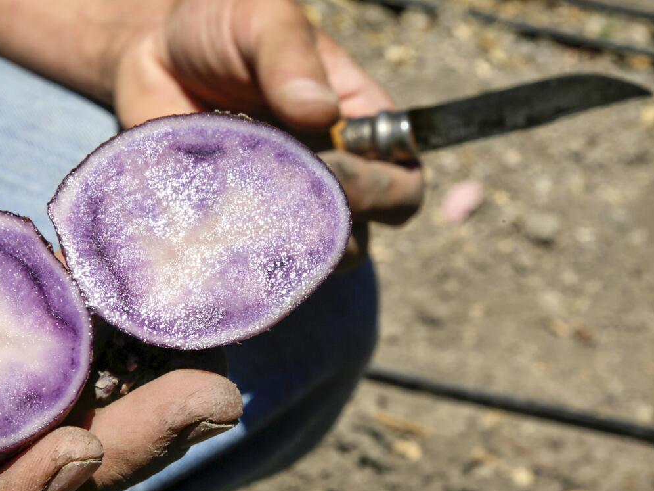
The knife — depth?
About 15.4 inches.
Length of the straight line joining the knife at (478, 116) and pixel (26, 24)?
About 6.3 inches.
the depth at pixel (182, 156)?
About 12.3 inches.
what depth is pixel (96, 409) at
About 12.8 inches.
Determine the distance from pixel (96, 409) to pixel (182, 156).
About 2.7 inches.
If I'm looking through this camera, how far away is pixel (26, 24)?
About 17.2 inches.
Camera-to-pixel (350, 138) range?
About 15.6 inches.
